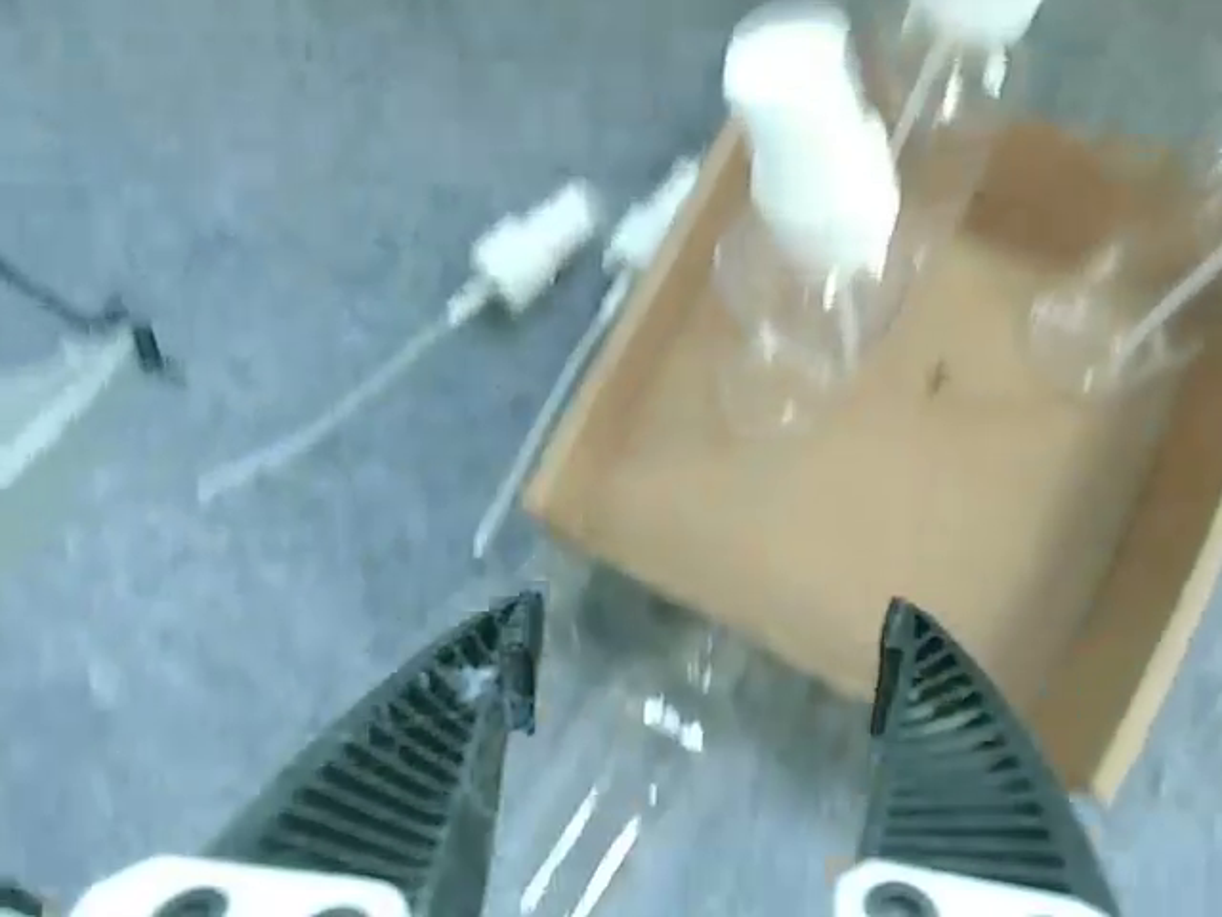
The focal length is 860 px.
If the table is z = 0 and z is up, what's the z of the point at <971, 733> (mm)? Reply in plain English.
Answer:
Relative to the table, the height of the point at <971, 733> is 143 mm.
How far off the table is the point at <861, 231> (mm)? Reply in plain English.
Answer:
Relative to the table, the height of the point at <861, 231> is 116 mm.
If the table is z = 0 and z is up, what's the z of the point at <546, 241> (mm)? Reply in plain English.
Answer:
The point at <546, 241> is 18 mm above the table.
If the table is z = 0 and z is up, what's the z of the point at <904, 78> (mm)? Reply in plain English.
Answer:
The point at <904, 78> is 86 mm above the table.
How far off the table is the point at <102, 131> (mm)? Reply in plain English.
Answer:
Relative to the table, the height of the point at <102, 131> is 0 mm.
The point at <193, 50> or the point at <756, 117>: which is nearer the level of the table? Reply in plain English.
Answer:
Of the point at <193, 50> and the point at <756, 117>, the point at <193, 50> is lower.
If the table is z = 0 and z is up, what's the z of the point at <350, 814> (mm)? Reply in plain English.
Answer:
Measured up from the table, the point at <350, 814> is at 166 mm.
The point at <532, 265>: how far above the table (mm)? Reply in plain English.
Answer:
The point at <532, 265> is 19 mm above the table.
